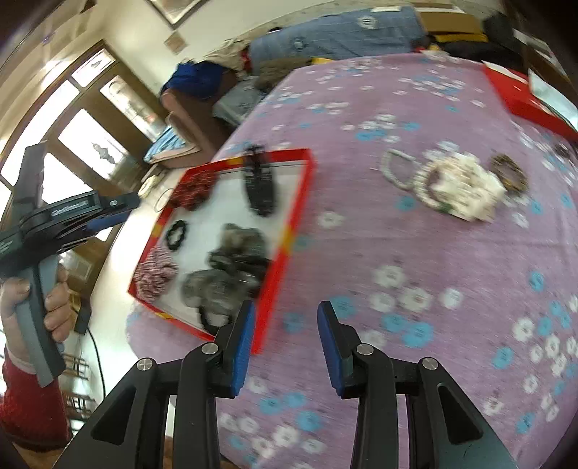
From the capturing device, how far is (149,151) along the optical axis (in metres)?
2.489

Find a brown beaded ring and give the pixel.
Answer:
[509, 173]

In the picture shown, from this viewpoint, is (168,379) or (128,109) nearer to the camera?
(168,379)

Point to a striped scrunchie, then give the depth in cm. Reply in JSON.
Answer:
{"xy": [155, 274], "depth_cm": 27.6}

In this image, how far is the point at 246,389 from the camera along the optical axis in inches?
7.48

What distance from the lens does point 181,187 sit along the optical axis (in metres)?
0.356

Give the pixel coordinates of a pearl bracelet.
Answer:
[394, 170]

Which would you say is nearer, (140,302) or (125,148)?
(140,302)

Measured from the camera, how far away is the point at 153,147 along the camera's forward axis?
247.0 cm

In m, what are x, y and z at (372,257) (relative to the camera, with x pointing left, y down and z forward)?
(-0.085, 0.008, 0.205)

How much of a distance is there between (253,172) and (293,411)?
0.918 feet

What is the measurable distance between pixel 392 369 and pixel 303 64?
1.795 meters

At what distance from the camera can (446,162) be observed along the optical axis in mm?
192

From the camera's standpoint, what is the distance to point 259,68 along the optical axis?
142.1 cm

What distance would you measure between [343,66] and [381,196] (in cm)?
50.2

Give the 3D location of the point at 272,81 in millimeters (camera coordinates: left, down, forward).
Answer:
(98, -1281, 1345)

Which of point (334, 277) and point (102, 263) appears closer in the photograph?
point (334, 277)

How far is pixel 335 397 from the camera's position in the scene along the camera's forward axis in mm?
157

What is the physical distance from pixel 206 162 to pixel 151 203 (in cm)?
101.9

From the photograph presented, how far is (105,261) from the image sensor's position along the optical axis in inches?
99.15
